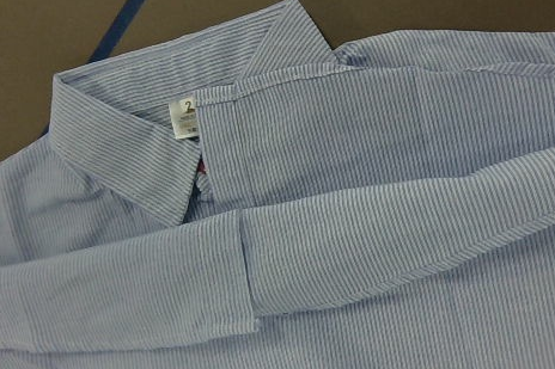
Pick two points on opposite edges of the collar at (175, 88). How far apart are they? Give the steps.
True span ≈ 13.8 cm
Opposite edges: (91, 175), (247, 15)
Span in the image = √((247 − 91)² + (175 − 15)²) = 223 px
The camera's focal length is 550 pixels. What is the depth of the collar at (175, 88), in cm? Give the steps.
Distance from the camera = focal length × true span ÷ span in the image = 550 × 13.8 ÷ 223 = 34.0 cm
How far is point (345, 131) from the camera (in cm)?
31.6
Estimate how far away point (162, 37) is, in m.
0.337
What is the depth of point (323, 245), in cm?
29.7
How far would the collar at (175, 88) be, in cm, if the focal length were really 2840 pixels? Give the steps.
Distance from the camera = focal length × true span ÷ span in the image = 2840 × 13.8 ÷ 223 = 175.7 cm
